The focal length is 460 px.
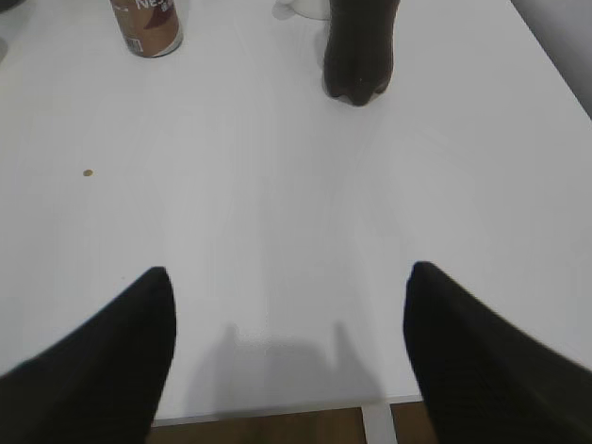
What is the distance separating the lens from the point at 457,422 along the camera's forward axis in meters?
0.09

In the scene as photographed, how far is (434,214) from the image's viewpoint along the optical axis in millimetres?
333

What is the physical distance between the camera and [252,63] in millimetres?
429

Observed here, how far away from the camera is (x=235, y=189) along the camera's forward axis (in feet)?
1.15

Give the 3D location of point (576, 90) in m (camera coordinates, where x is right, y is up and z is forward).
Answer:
(0.268, 0.126, 0.441)

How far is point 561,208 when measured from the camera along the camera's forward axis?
332 millimetres

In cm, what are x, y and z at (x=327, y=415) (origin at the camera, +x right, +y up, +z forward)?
(1.8, -10.9, 26.8)

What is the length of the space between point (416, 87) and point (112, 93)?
26.9cm

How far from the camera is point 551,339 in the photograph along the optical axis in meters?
0.28

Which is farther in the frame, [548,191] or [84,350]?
[548,191]

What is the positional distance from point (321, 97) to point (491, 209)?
16.9 centimetres

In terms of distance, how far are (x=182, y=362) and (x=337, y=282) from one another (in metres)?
0.11

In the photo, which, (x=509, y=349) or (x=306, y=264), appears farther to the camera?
(x=306, y=264)

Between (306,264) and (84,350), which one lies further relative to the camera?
(306,264)

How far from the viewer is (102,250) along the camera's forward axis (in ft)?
1.06

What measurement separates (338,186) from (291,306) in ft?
0.34

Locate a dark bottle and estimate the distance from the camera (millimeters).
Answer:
[360,47], 347 millimeters

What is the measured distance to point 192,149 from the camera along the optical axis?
0.37 metres
